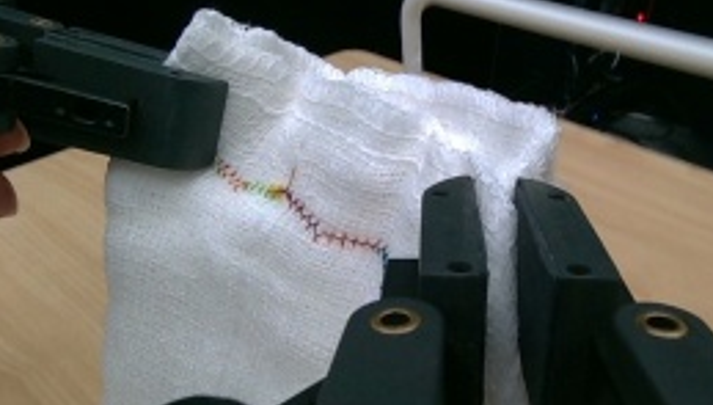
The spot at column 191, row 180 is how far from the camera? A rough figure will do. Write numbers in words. sixteen centimetres
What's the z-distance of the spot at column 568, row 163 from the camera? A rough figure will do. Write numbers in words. forty-eight centimetres
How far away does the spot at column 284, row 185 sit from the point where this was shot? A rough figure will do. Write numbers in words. fifteen centimetres
